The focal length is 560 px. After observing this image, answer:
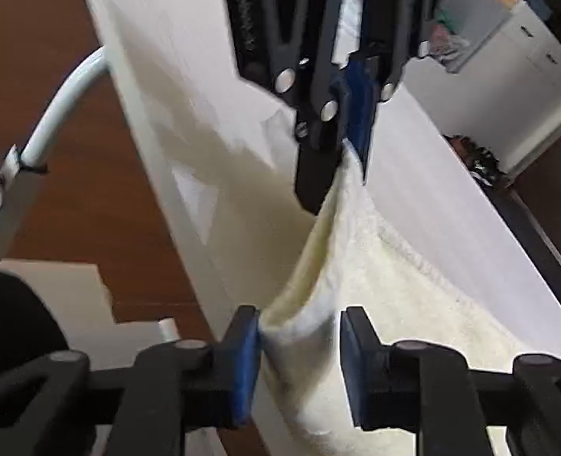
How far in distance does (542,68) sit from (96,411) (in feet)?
10.184

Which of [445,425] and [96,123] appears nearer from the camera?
[445,425]

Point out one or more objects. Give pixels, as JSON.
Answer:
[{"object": "metal table leg", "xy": [19, 197]}, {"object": "towel", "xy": [372, 305]}]

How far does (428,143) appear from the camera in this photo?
17.93 inches

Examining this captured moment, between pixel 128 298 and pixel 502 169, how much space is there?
9.537 ft

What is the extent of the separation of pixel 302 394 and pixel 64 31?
1.594 metres

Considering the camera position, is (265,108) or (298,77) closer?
(298,77)

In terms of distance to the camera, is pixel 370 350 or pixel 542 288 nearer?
pixel 370 350

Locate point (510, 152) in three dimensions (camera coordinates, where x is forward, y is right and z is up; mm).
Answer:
(3336, 1442, 454)

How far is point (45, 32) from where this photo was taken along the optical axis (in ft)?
4.647

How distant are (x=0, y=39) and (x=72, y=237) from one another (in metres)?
0.626

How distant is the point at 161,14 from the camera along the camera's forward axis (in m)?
0.274

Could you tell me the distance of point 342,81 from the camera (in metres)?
0.191

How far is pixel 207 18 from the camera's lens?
308mm

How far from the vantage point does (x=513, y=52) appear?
2495 mm

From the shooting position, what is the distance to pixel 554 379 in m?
0.084

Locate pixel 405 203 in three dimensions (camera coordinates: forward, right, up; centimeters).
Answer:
(33.1, 7.4, 1.4)

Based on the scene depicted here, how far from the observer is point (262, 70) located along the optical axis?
0.166 m
